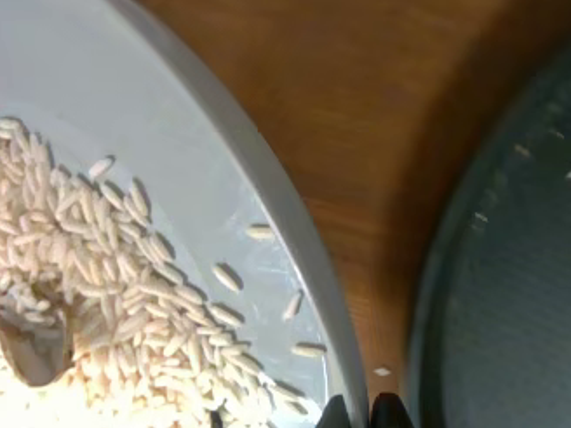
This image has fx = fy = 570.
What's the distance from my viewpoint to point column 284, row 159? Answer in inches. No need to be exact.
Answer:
approximately 10 inches
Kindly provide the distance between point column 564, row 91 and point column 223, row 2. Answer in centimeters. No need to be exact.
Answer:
approximately 15 centimeters
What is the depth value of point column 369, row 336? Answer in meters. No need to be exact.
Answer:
approximately 0.25 meters
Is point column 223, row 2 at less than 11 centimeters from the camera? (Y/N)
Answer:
N
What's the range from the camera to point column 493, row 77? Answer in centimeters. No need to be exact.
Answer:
approximately 22 centimeters
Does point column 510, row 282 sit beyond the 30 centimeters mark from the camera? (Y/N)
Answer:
N
